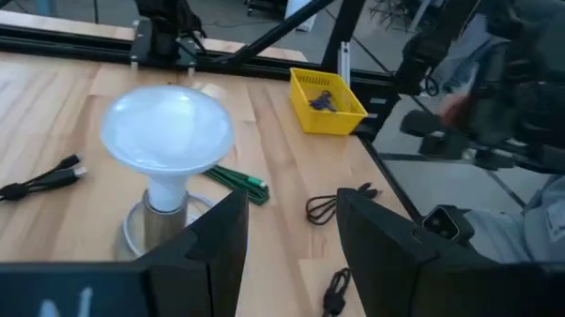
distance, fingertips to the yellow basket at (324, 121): 43cm
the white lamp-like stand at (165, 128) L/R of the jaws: Left
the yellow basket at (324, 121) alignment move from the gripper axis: 9cm right / 8cm down
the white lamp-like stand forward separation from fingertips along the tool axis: 11cm
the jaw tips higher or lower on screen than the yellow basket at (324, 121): Lower
